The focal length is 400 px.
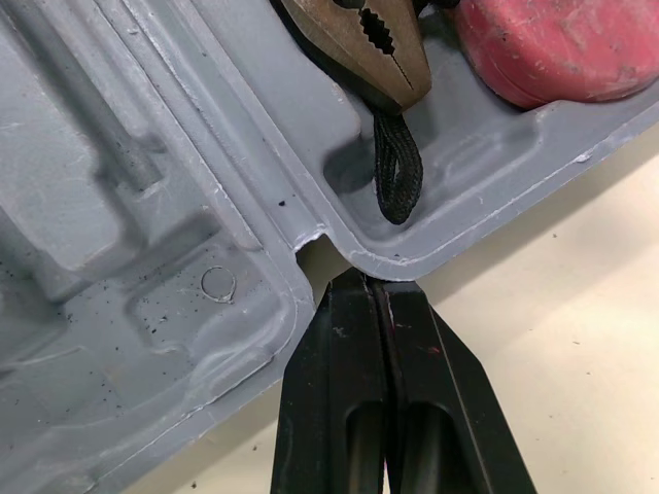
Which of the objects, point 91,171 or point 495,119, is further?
point 495,119

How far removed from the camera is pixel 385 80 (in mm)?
87

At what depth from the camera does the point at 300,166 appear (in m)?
0.083

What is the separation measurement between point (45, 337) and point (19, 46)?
6.1 cm

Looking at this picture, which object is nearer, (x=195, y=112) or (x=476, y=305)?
(x=195, y=112)

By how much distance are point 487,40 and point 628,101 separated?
0.112 feet

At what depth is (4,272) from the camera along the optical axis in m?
0.084

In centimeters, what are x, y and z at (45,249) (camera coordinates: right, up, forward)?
(-5.9, 0.0, 8.2)

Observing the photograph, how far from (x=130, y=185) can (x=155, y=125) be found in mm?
15

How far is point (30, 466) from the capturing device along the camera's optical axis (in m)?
0.086

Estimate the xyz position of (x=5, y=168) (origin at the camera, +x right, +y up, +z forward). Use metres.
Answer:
(-0.064, 0.016, 0.079)

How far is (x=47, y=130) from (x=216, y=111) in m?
0.033

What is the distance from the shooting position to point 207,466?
0.100m

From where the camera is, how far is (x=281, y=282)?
0.276ft

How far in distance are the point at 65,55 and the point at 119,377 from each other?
0.071m

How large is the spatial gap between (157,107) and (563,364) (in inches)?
4.60

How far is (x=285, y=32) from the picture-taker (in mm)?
87

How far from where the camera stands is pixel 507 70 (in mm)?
92

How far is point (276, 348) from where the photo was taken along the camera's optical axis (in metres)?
0.087

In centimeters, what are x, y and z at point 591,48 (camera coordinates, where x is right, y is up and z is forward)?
(5.5, 4.2, 8.4)
